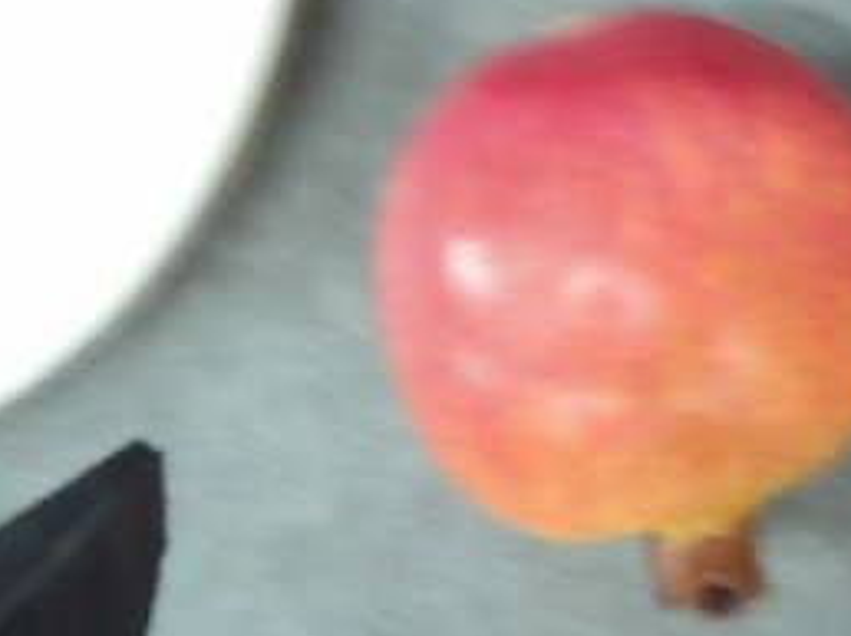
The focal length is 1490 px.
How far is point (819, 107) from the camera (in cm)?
20.8
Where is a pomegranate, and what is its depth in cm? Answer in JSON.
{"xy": [644, 258], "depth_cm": 18.8}
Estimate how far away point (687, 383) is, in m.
0.190
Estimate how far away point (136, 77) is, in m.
0.311
